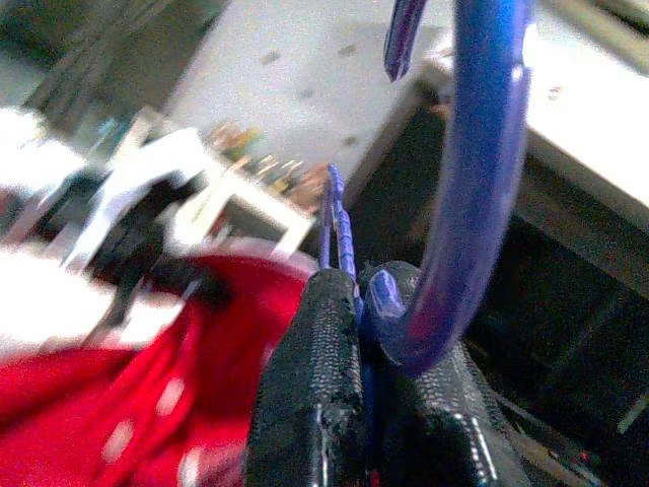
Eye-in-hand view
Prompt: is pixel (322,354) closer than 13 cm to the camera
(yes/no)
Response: Yes

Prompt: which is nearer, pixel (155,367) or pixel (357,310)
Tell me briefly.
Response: Should be pixel (357,310).

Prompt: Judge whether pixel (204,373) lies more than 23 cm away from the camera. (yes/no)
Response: Yes

